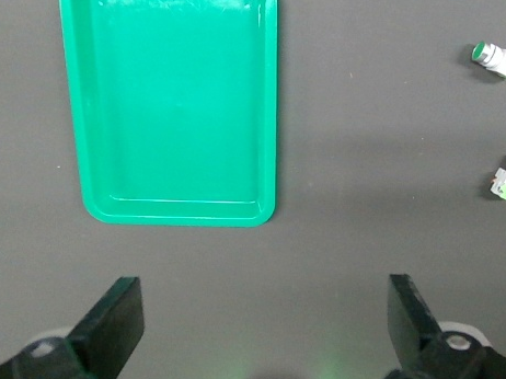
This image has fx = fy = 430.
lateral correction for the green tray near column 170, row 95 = left
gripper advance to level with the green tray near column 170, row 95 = 0.412 metres
